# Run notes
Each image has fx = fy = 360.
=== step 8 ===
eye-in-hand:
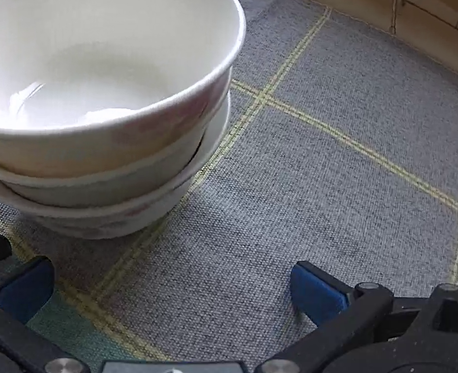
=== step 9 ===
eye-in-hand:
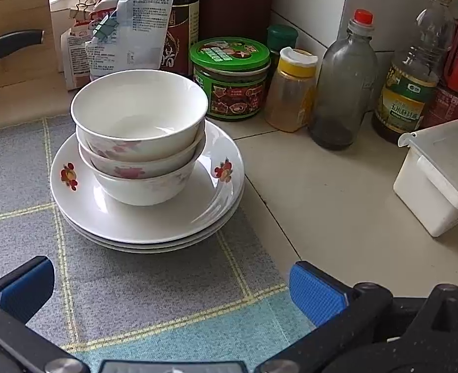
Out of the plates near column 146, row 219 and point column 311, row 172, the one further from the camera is point column 311, row 172.
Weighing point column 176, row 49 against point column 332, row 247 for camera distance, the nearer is point column 332, row 247.
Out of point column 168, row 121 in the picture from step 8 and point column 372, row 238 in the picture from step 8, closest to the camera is point column 168, row 121 in the picture from step 8.
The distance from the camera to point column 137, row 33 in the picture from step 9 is 0.43 m.
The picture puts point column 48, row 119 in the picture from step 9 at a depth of 0.44 m.
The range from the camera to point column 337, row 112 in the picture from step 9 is 0.42 m.
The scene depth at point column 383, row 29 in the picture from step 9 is 0.42 m.
